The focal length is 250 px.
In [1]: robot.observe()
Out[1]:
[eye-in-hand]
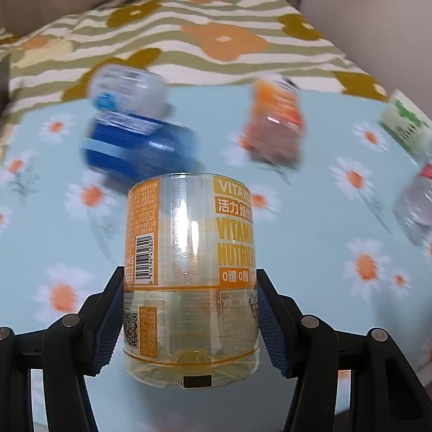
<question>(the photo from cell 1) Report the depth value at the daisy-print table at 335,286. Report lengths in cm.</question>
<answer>19.3 cm</answer>
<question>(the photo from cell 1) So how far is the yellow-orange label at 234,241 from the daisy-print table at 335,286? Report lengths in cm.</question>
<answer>16.5 cm</answer>
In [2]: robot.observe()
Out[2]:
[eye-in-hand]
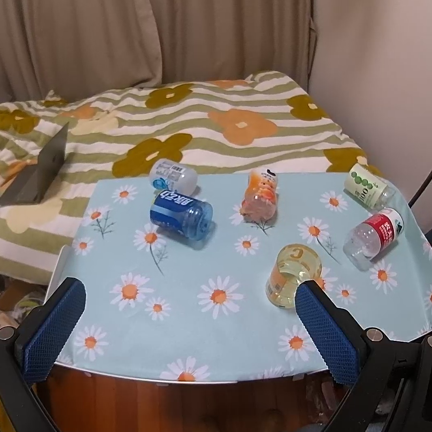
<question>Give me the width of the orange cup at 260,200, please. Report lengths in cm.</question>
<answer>5.6 cm</answer>
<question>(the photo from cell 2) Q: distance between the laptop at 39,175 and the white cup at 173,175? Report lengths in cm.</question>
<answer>56.1 cm</answer>
